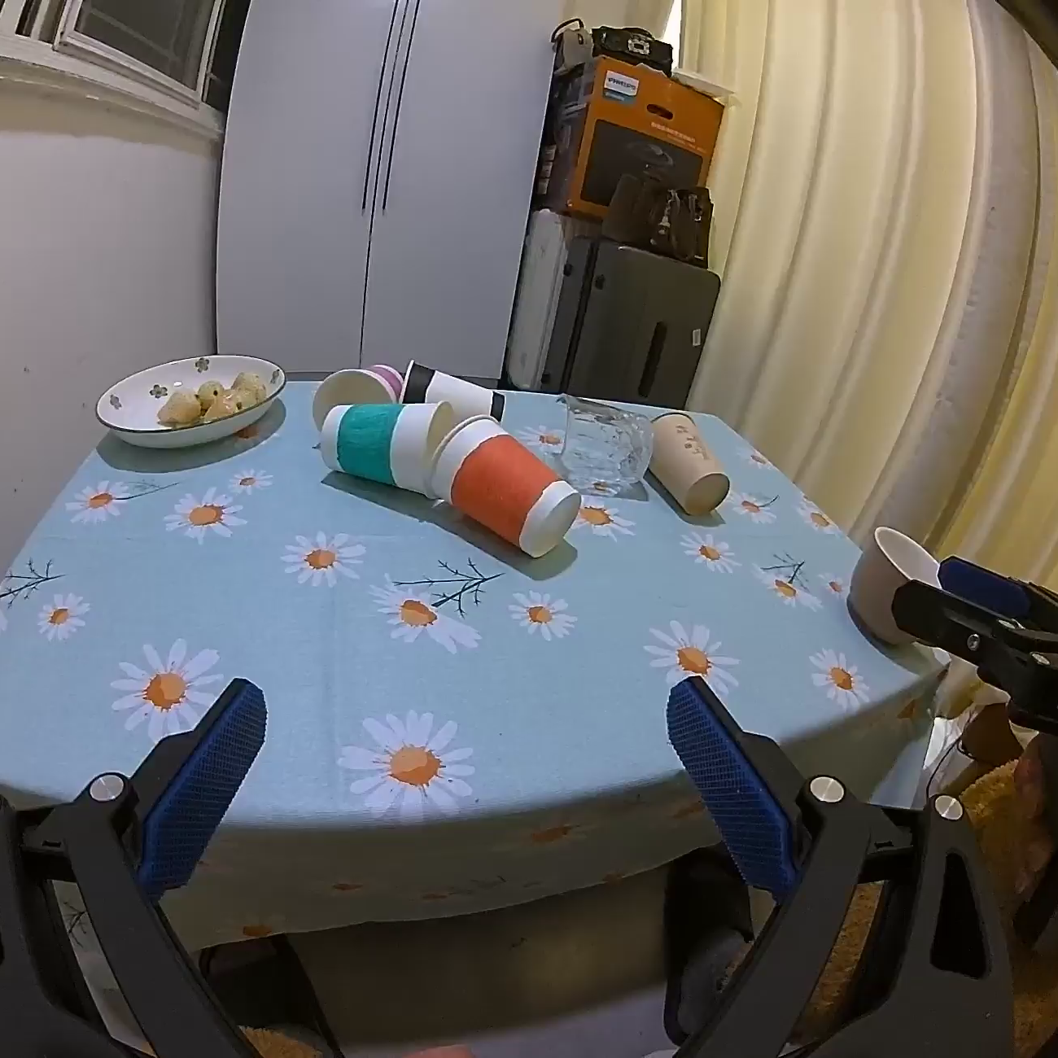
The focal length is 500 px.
If the image is cropped to the columns between its left edge and the tan paper cup at (681, 465)'s center, is the teal-banded cup at (378, 442)'s center inside the crop?
A) yes
B) no
Answer: A
In 'from the camera, the tan paper cup at (681, 465) is on the ___ of the teal-banded cup at (378, 442)', which option is incorrect, left or right?
A) left
B) right
Answer: A
